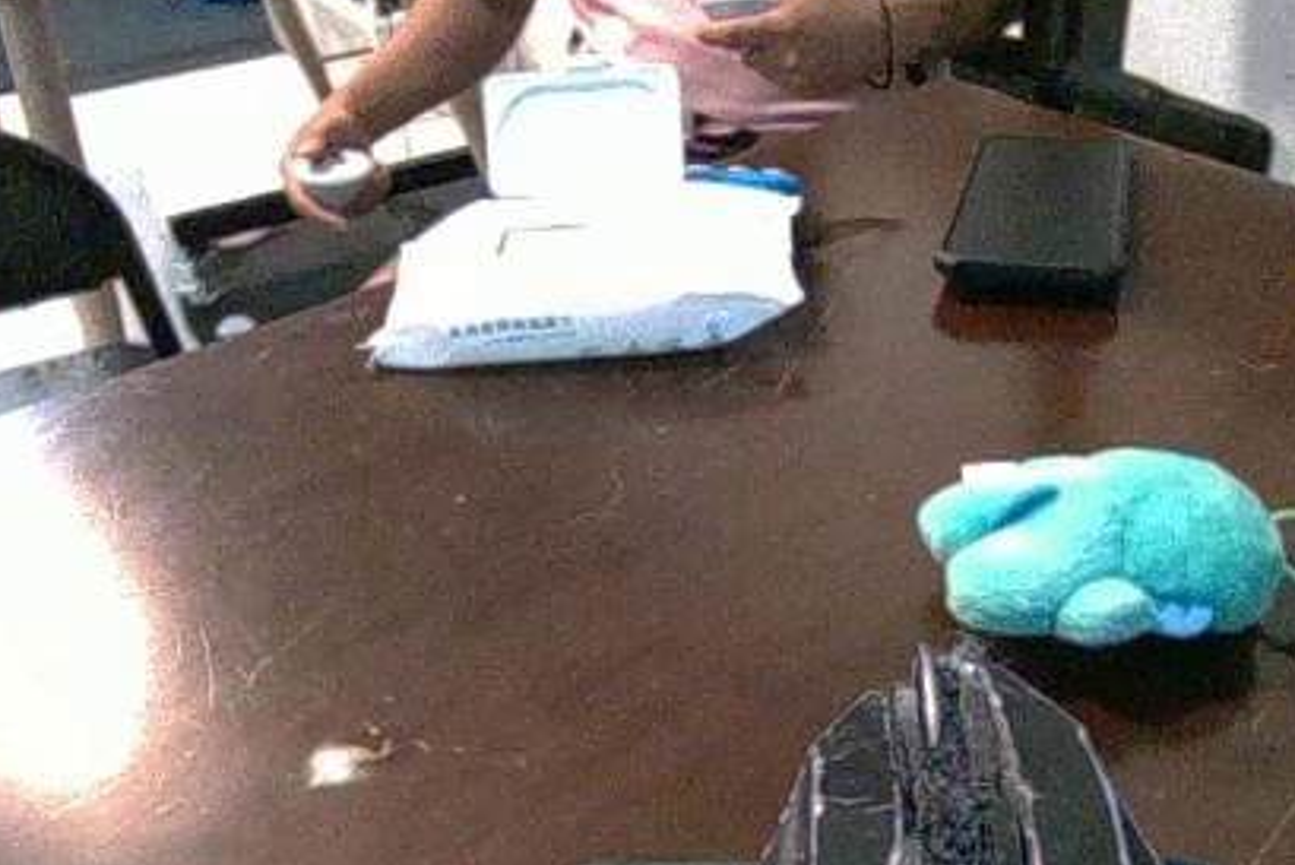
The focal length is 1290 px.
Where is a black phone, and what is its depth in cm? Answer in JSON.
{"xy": [1043, 220], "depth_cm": 54.3}
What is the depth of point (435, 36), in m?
1.08
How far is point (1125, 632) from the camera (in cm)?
33.1
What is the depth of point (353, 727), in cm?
34.7
